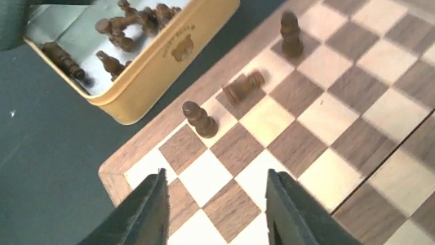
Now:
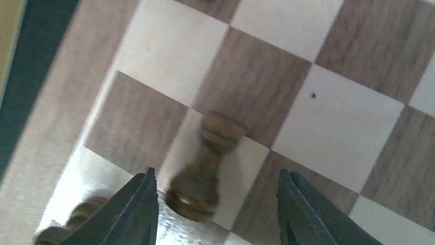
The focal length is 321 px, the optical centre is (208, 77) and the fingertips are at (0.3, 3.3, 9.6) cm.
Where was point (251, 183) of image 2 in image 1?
[282, 130]
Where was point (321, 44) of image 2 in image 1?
[331, 84]
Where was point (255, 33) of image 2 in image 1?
[305, 73]
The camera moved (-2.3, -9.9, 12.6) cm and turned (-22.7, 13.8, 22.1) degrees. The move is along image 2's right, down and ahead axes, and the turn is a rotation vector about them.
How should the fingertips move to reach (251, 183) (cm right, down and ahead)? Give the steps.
In image 1: (282, 130)
Lens distortion: small
With the camera's turn undone = (282, 130) rotated by (22.7, -13.8, -22.1) degrees = (195, -13)
Parallax in y = -13 - 183 = -196 px
Pixels from centre = -13 - 77 = -90 px
Depth = (focal length * move down - pixels from centre * move ahead) / parallax = (321 * (-9.9) - (-90) * 12.6) / (-196) = (-3177.9 - (-1134)) / (-196) = -2043.9 / (-196) = 10.4 cm
Right of the camera = (x - centre x) * depth / focal length = (251 - 208) * 10.4 / 321 = 1.4 cm
Down from the camera = (y - centre y) * depth / focal length = (183 - 77) * 10.4 / 321 = 3.4 cm
Offset = (right, down, depth) - fingertips = (1.4, 3.4, 10.4) - (0.3, 3.3, 9.6) = (1.1, 0.1, 0.8) cm
Is that point where the fingertips would close? maybe
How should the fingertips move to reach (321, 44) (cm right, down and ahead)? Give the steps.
In image 1: (331, 84)
Lens distortion: small
With the camera's turn undone = (331, 84) rotated by (22.7, -13.8, -22.1) degrees = (225, -78)
Parallax in y = -78 - 44 = -122 px
Pixels from centre = -78 - 77 = -155 px
Depth = (focal length * move down - pixels from centre * move ahead) / parallax = (321 * (-9.9) - (-155) * 12.6) / (-122) = (-3177.9 - (-1953)) / (-122) = -1224.9 / (-122) = 10.0 cm
Right of the camera = (x - centre x) * depth / focal length = (321 - 208) * 10.0 / 321 = 3.5 cm
Down from the camera = (y - centre y) * depth / focal length = (44 - 77) * 10.0 / 321 = -1.0 cm
Offset = (right, down, depth) - fingertips = (3.5, -1.0, 10.0) - (0.3, 3.3, 9.6) = (3.2, -4.3, 0.4) cm
Is that point where the fingertips would close? no
